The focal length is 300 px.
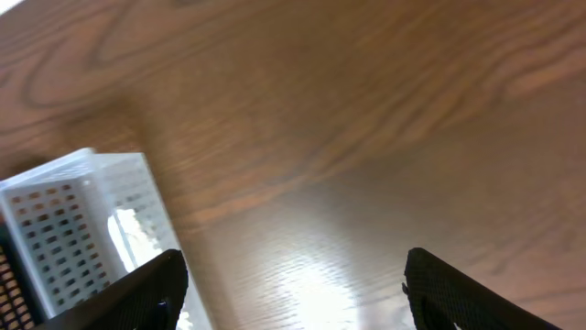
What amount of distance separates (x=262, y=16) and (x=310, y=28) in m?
0.057

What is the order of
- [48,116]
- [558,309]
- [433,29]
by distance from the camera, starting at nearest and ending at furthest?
[433,29], [558,309], [48,116]

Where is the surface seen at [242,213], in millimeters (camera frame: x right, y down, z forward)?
(-59, 61, 364)

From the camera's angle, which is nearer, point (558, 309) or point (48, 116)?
point (558, 309)

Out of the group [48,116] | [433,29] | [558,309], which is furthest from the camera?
[48,116]

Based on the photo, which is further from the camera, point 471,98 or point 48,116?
point 48,116

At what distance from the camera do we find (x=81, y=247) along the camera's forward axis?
36.6cm

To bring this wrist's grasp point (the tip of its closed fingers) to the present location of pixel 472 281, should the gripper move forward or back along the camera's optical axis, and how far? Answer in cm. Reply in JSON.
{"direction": "back", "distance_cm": 2.5}

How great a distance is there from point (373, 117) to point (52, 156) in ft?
1.350

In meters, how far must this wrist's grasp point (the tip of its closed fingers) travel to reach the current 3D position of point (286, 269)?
0.288

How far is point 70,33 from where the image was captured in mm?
362

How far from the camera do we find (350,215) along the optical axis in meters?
0.347

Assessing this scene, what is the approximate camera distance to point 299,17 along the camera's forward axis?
326 millimetres

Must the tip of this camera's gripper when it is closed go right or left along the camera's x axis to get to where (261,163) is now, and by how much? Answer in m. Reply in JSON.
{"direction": "left", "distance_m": 0.034}

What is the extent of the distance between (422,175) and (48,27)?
485 mm

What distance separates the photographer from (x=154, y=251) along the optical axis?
13.13 inches

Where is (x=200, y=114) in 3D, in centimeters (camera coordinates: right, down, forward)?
(-10.8, -5.9, 35.5)

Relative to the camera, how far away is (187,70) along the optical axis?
13.76 inches

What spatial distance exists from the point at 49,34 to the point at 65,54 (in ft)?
0.101

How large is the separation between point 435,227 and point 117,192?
1.141ft

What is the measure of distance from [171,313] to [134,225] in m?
0.265

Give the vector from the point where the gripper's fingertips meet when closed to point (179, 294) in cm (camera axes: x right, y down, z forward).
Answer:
(-3.4, 0.6, -0.3)

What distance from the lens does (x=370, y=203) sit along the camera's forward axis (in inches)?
13.48

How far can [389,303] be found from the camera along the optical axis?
13.99 inches

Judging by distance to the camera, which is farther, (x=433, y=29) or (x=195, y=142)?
(x=195, y=142)

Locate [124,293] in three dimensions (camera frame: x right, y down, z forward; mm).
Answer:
(-36, 28, 64)

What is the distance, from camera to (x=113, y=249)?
0.388m
